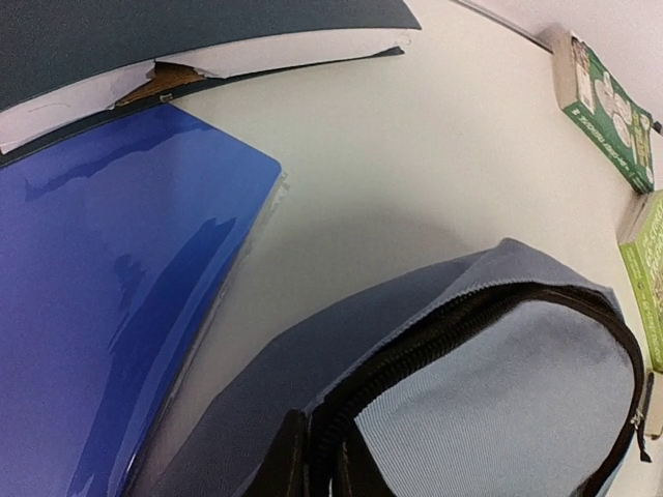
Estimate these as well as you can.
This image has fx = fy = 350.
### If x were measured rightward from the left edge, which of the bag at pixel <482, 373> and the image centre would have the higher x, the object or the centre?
The object

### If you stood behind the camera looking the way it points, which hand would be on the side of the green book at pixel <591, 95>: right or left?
Right

